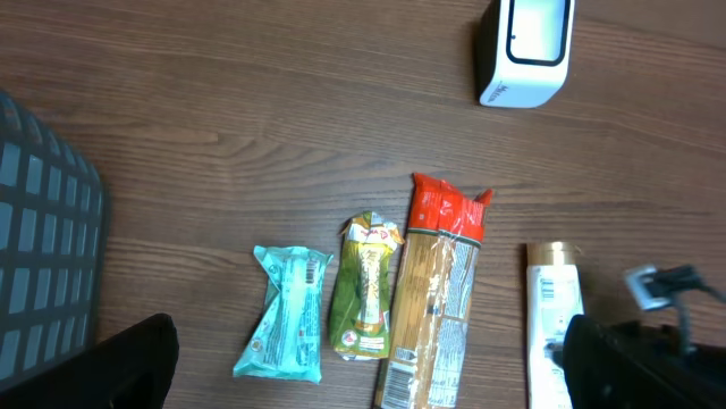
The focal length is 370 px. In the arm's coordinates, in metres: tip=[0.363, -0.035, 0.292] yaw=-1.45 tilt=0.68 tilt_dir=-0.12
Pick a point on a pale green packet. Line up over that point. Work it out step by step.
Pale green packet: at (280, 356)
Spot straight below the gripper: (310, 296)
Gap right in the image: about -0.026 m
Gap up in the image: about -0.053 m
Image right, in the arm's axes = (cos(yaw), sin(yaw)) = (cos(-1.45), sin(-1.45)) = (0.121, -0.993)
Image up, in the arm's axes = (-sin(yaw), cos(yaw)) = (0.993, 0.121)
Move = gap right * image right + gap up * image up = -0.026 * (0.121, -0.993) + (-0.053) * (0.993, 0.121) = (-0.056, 0.019) m
Target = tip + move = (0.363, -0.035) + (-0.056, 0.019) = (0.307, -0.016) m
Length of the move = sqrt((-0.056)^2 + 0.019^2) = 0.059 m
Lined up before moving (within 0.02 m)? 0.059 >= 0.02, so no
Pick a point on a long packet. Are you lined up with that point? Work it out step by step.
Long packet: at (420, 376)
Spot straight below the gripper: (310, 296)
Gap right in the image: about 0.106 m
Gap up in the image: about -0.074 m
Image right, in the arm's axes = (cos(yaw), sin(yaw)) = (cos(-1.45), sin(-1.45)) = (0.121, -0.993)
Image up, in the arm's axes = (-sin(yaw), cos(yaw)) = (0.993, 0.121)
Move = gap right * image right + gap up * image up = 0.106 * (0.121, -0.993) + (-0.074) * (0.993, 0.121) = (-0.061, -0.114) m
Target = tip + move = (0.363, -0.035) + (-0.061, -0.114) = (0.302, -0.149) m
Length of the move = sqrt((-0.061)^2 + (-0.114)^2) = 0.129 m
Lined up (within 0.02 m)? 0.129 >= 0.02, so no
